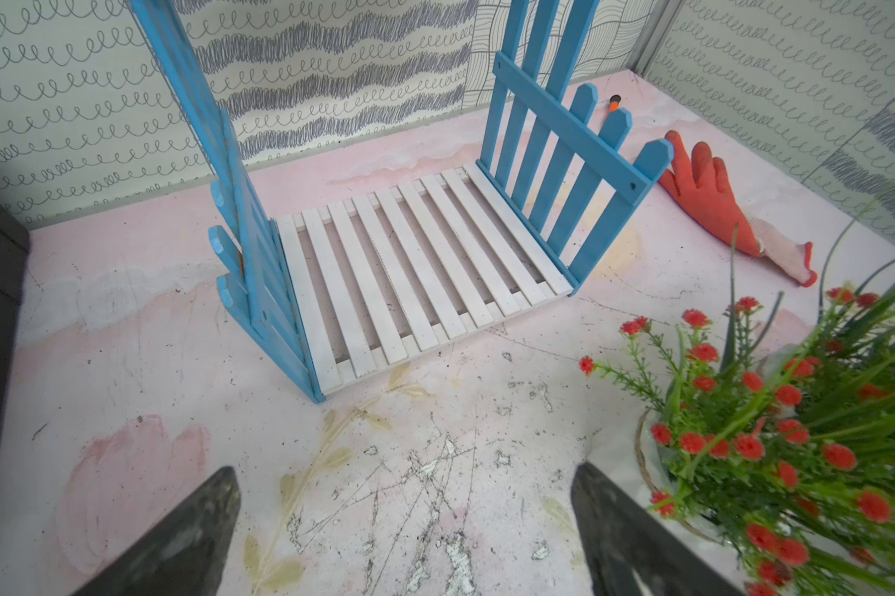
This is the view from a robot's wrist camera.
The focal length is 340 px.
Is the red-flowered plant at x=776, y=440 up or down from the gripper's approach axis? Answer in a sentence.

In gripper coordinates, pointing straight at the red-flowered plant at x=776, y=440 requires the gripper to move down.

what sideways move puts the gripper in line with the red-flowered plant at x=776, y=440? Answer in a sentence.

To be in line with the red-flowered plant at x=776, y=440, the fingertips should slide 6.5 inches to the right.

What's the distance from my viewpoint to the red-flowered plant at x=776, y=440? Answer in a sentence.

The depth of the red-flowered plant at x=776, y=440 is 5.9 inches.

